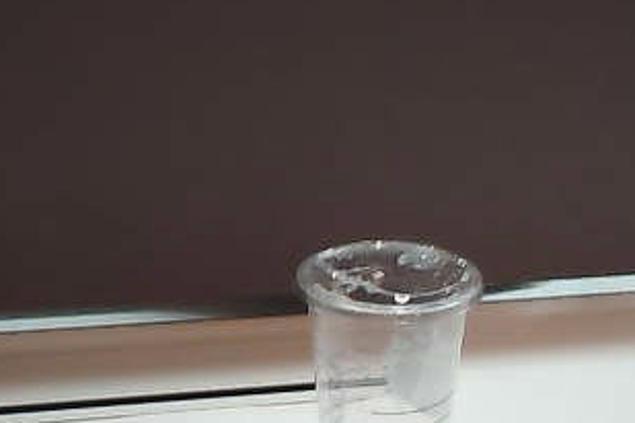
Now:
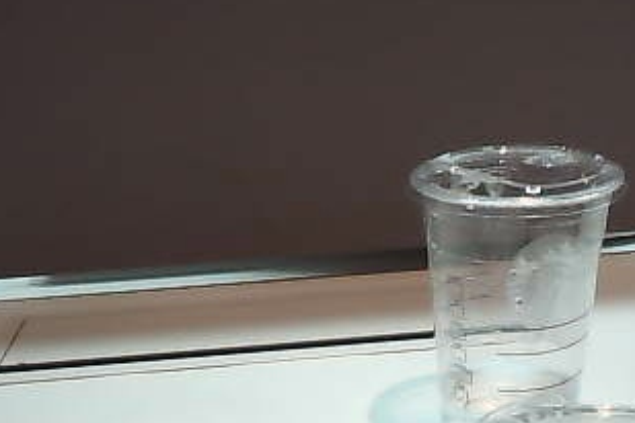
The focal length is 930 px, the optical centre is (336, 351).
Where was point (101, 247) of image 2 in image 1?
[1, 292]
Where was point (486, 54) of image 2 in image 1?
[371, 126]
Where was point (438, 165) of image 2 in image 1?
[322, 263]
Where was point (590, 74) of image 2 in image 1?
[465, 147]
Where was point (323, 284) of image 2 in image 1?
[218, 328]
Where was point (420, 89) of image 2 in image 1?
[310, 155]
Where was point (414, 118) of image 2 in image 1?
[304, 180]
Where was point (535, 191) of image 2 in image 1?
[403, 300]
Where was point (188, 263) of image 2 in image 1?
[87, 308]
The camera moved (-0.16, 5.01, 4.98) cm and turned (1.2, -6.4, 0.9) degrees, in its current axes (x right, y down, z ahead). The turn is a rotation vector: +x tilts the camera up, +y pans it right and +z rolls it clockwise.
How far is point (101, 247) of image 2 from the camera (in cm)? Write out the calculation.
Same point in image 1: (1, 292)
Lens distortion: small
Corrected for the turn = (1, 292) rotated by (-1.2, 6.4, -0.9) degrees = (114, 317)
Shift in y = 317 - 247 = 70 px
Pixels from centre = 317 - 351 = -34 px
Depth = (focal length * move down - pixels from centre * move ahead) / shift = (930 * 5.01 - (-34) * 4.98) / 70 = (4659.3 - (-169.32)) / 70 = 4828.62 / 70 = 69.0 cm
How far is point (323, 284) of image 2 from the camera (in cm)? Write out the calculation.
Same point in image 1: (218, 328)
Lens distortion: small
Corrected for the turn = (218, 328) rotated by (-1.2, 6.4, -0.9) degrees = (322, 349)
Shift in y = 349 - 284 = 65 px
Pixels from centre = 349 - 351 = -2 px
Depth = (focal length * move down - pixels from centre * move ahead) / shift = (930 * 5.01 - (-2) * 4.98) / 65 = (4659.3 - (-9.96)) / 65 = 4669.26 / 65 = 71.8 cm
